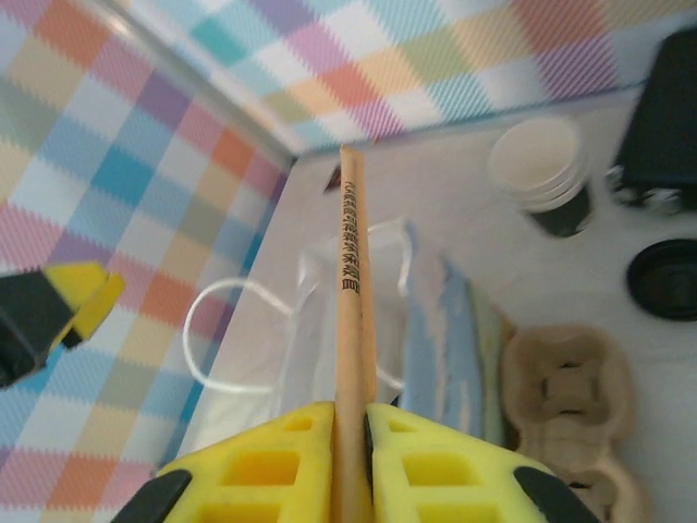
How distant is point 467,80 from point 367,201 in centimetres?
25.9

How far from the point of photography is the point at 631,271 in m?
0.45

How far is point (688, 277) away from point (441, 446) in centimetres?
48.3

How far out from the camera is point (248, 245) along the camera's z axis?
0.99 meters

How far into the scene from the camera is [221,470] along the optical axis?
6.5 cm

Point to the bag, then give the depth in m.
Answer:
(436, 327), 0.325 m

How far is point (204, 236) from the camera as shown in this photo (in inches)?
35.78

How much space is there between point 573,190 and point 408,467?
44.2cm

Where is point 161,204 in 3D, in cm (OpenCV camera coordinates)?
(-35.7, -11.5, 83.8)

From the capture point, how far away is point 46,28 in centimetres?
68.9

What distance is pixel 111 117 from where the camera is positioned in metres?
0.77

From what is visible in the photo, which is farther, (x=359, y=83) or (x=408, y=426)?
(x=359, y=83)

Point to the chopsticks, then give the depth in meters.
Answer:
(351, 272), 0.118 meters

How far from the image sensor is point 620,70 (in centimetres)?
55.9

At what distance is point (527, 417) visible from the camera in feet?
1.31

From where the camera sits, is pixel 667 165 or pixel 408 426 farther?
pixel 667 165

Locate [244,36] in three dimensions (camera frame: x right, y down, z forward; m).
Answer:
(-0.170, -0.388, 0.729)

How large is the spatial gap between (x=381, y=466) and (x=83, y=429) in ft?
2.84

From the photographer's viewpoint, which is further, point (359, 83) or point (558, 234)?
point (359, 83)
